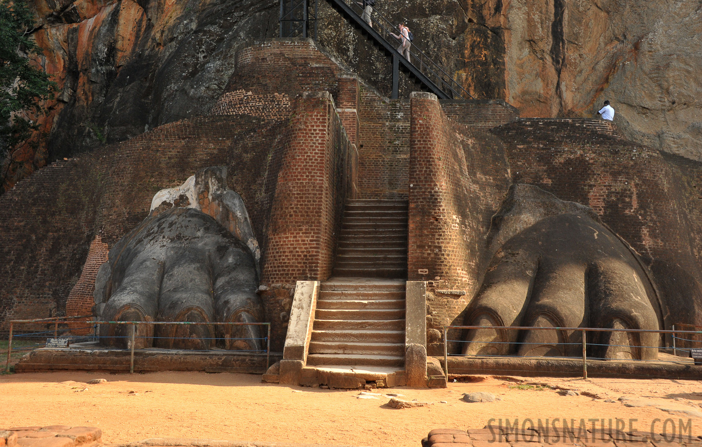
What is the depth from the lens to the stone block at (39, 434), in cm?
551.6
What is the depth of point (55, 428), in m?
5.691
